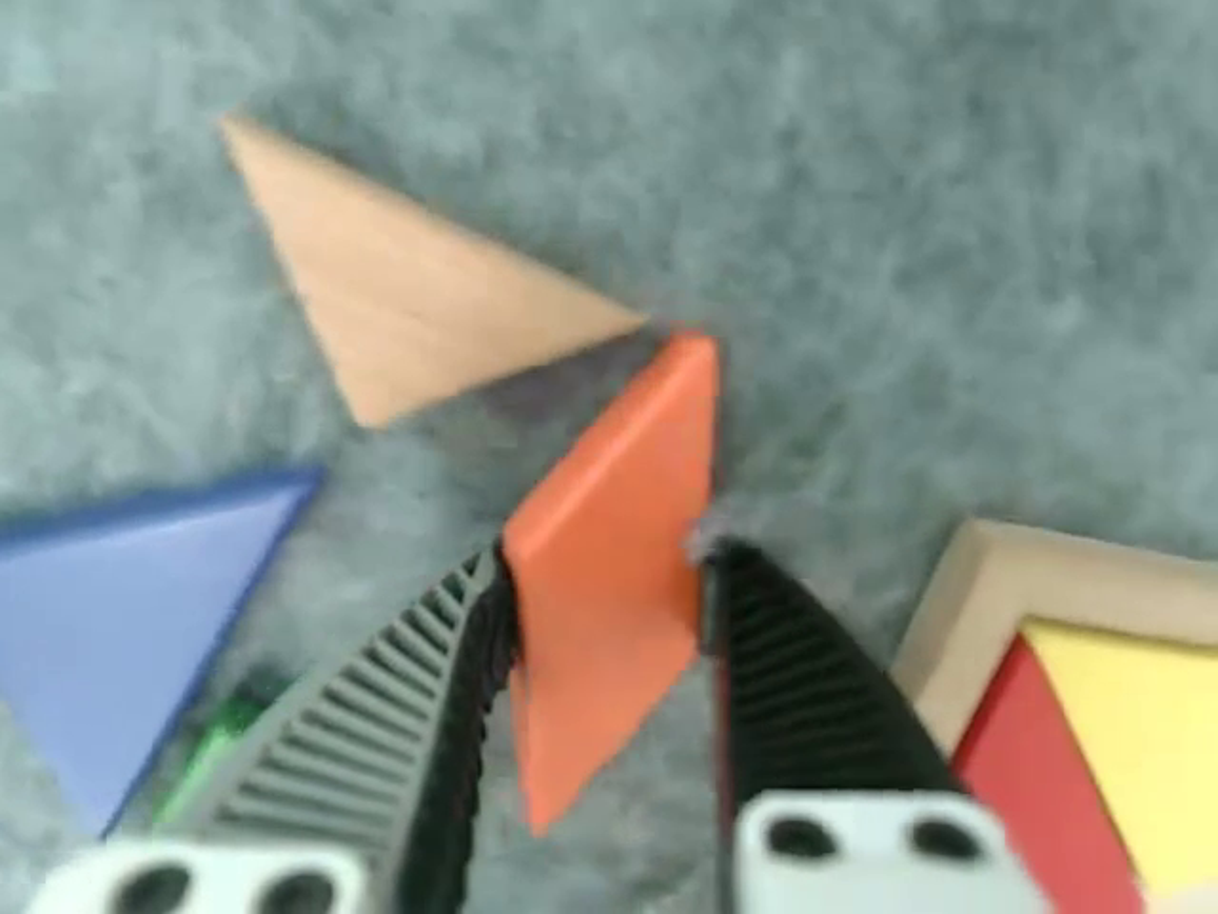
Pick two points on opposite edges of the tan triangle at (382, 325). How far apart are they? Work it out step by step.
Physical size: about 2.2 cm
Edges: (347, 397), (436, 216)
Size in the image = sqrt((436 - 347)^2 + (397 - 216)^2) = 202 px
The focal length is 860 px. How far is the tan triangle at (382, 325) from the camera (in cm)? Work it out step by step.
Distance from the camera = focal length * physical size / size in the image = 860 * 2.2 / 202 = 9.4 cm
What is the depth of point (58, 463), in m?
0.103
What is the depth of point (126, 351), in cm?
9.8
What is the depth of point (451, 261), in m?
0.089
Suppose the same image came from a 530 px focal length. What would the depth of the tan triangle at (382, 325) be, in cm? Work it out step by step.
Distance from the camera = focal length * physical size / size in the image = 530 * 2.2 / 202 = 5.8 cm
